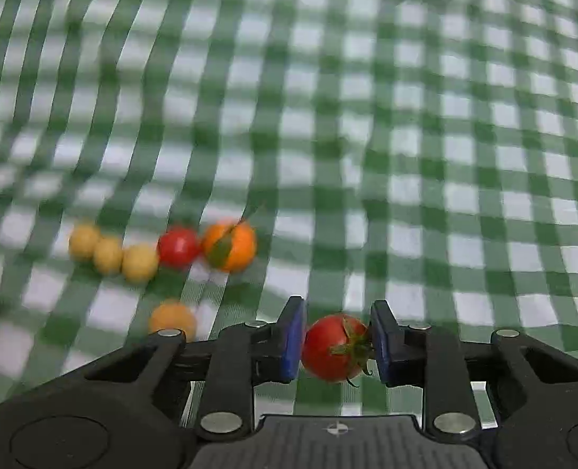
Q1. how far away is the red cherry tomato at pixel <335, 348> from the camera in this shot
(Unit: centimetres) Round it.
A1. 13 cm.

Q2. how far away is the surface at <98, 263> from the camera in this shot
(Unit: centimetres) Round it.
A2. 26 cm.

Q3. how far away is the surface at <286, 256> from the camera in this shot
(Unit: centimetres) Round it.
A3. 31 cm.

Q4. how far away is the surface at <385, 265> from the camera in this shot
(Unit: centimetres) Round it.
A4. 31 cm.

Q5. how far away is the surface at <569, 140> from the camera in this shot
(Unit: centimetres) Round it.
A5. 37 cm.

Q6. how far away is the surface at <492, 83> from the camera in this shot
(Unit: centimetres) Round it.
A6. 39 cm.

